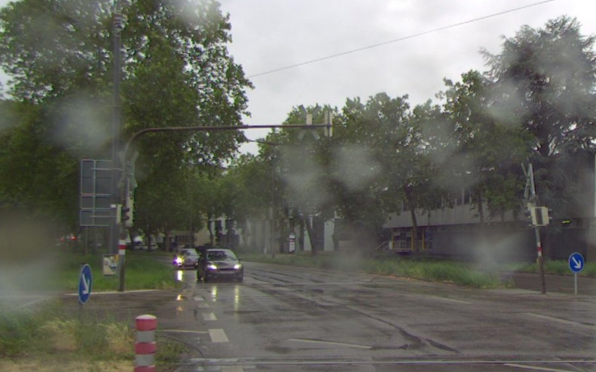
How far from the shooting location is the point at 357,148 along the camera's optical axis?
165 ft

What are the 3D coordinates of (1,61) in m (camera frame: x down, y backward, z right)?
(-6.07, -36.13, -14.86)

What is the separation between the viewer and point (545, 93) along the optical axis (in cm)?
4327

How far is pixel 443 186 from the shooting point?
51.3 metres

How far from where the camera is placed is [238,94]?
3530 cm

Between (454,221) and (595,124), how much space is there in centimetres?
2616

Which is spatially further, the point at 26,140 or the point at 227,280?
the point at 26,140

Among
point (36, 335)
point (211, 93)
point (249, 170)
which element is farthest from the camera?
point (249, 170)

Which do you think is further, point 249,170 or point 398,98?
point 249,170

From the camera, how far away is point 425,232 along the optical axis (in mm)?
71132

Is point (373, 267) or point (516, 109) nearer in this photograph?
point (373, 267)

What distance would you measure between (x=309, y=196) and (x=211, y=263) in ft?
103

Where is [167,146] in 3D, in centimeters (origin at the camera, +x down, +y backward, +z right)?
(-207, -3744, -705)

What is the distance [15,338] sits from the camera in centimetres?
948

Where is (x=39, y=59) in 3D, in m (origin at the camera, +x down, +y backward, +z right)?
(-6.07, -35.20, -12.73)

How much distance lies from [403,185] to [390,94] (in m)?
7.24

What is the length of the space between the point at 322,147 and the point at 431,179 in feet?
56.6

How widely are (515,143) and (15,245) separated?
4748 cm

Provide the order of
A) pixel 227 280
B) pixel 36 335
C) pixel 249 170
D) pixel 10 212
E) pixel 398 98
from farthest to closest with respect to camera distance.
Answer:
pixel 249 170, pixel 10 212, pixel 398 98, pixel 227 280, pixel 36 335

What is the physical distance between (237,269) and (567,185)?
30625mm

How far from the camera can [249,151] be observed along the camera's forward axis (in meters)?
77.3

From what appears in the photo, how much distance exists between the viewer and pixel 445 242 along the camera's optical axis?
223 ft

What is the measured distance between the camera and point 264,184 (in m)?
75.7
